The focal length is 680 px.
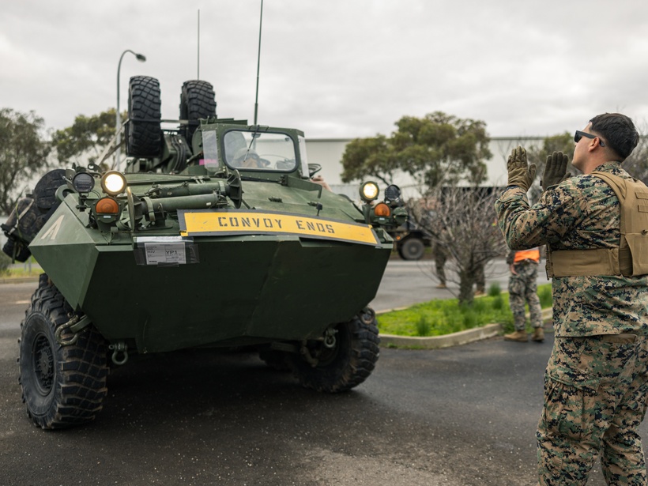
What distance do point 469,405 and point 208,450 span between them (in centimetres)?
230

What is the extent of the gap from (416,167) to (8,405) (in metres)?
27.8

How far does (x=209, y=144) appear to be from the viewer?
6054 mm

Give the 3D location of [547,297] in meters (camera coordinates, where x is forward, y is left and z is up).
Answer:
(11.39, -3.74, -0.91)

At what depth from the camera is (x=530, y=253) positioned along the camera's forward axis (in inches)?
329

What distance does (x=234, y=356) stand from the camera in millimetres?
8009

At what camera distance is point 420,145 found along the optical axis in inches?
1267

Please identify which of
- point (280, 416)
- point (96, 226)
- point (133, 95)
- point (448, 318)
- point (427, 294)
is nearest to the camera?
point (96, 226)

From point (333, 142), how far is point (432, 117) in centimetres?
695

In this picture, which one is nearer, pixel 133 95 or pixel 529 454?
pixel 529 454

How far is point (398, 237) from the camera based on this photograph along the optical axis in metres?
6.03

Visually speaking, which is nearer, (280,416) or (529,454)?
(529,454)

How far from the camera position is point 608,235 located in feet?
9.94

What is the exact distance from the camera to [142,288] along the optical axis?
14.4ft

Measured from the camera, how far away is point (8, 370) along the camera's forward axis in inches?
275

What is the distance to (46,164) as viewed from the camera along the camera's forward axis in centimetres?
3260

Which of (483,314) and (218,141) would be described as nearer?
(218,141)

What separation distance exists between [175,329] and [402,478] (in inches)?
72.8

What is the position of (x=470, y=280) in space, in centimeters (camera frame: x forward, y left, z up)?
(1053, -227, -58)

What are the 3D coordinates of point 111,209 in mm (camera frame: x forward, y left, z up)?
(4269, 1336, 208)

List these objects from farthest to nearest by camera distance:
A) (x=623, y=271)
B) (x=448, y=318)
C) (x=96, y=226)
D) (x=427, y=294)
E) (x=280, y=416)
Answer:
(x=427, y=294) > (x=448, y=318) > (x=280, y=416) > (x=96, y=226) > (x=623, y=271)

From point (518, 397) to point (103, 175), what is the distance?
3.94 m

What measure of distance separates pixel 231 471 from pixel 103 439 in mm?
1158
